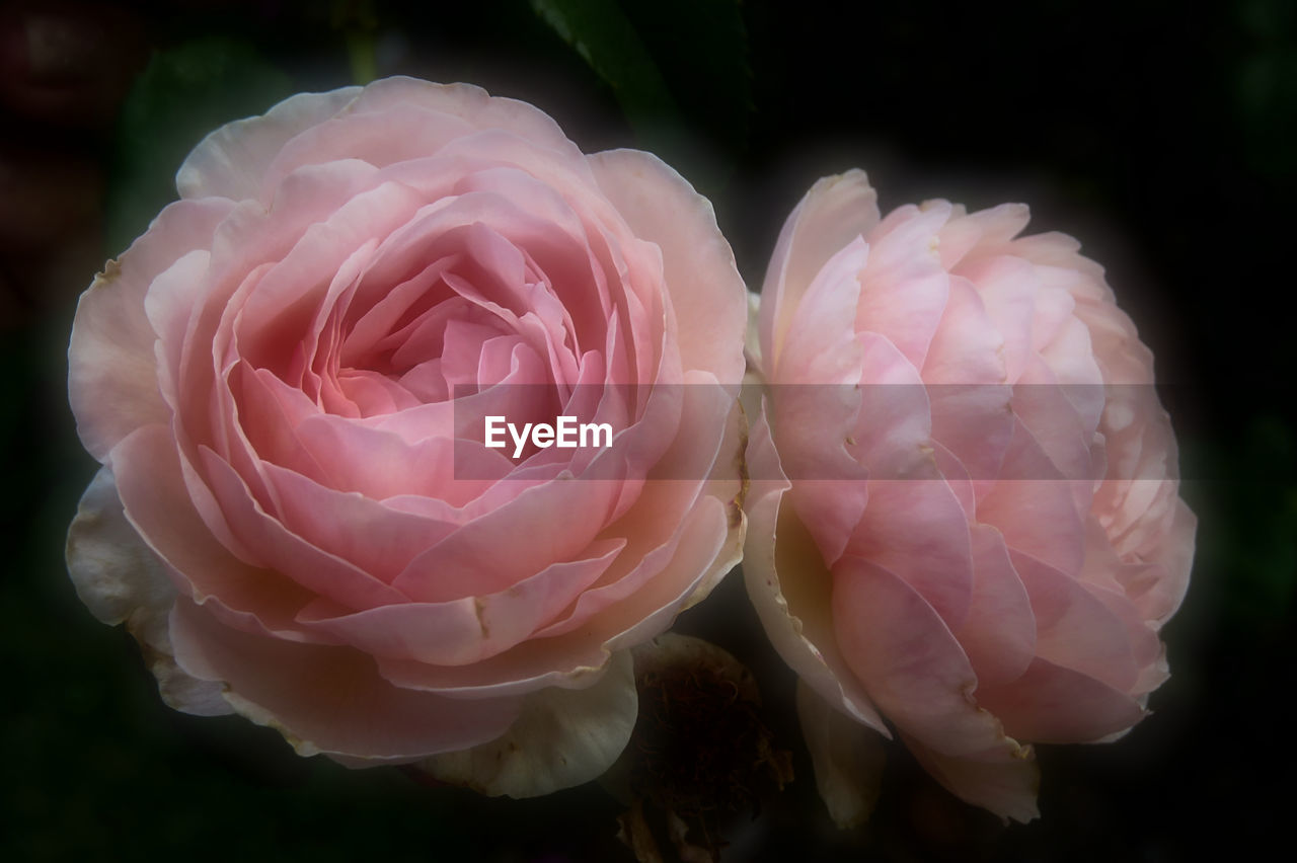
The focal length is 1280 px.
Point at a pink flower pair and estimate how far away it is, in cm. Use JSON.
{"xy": [575, 561], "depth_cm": 15.9}
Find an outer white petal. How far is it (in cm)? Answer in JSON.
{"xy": [795, 582], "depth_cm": 19.4}
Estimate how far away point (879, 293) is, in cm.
19.3
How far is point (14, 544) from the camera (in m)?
0.255
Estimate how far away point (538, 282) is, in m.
0.172
